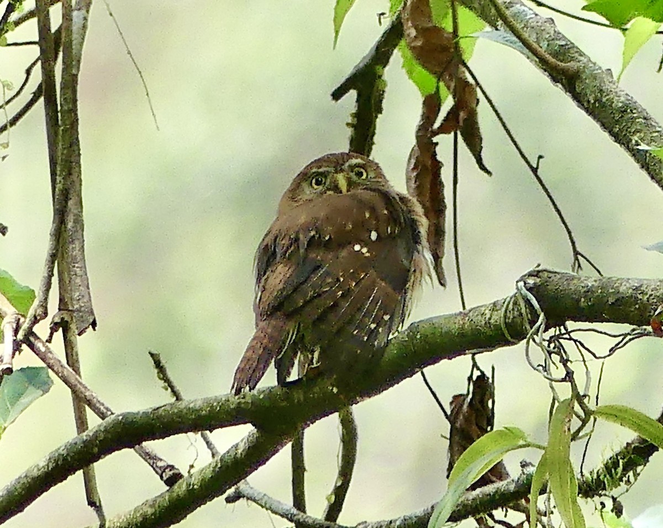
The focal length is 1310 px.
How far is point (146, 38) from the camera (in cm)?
91.5
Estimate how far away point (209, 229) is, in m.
0.90
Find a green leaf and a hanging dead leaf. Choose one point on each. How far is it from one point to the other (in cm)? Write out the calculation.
Green leaf: at (466, 49), depth ≈ 72.6 cm
Hanging dead leaf: at (430, 181), depth ≈ 71.5 cm
Difference across the image ≈ 7.7 cm
Depth difference = 72.6 − 71.5 = 1.1 cm
Straight-line distance = √(difference across the image² + depth difference²) = √(7.7² + 1.1²) = 7.8 cm
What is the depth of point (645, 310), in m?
0.50
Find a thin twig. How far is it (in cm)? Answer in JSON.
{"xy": [534, 173], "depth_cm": 69.5}
